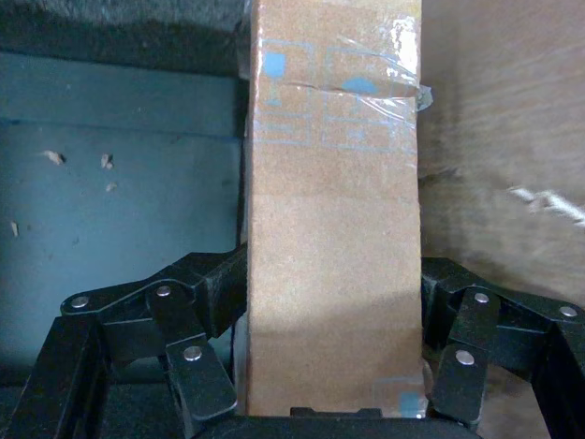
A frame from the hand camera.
In this image, the depth of the surface at (158, 216) is roughly 28.8cm.
From the viewpoint of this photo, the surface at (223, 155) is 29.2cm away.
The z-distance from the camera to the surface at (38, 130) is 26.7cm.
Measured point to point, the surface at (223, 155) and the surface at (158, 216) are 6.3cm apart.
A string stretched from the surface at (49, 276) to the surface at (94, 128) would measure 10.6cm.
The estimated depth of the surface at (94, 128) from the camera is 27.4cm.
Measured from the camera, the surface at (237, 103) is 28.2cm away.
The picture puts the surface at (49, 276) at a depth of 27.8cm.
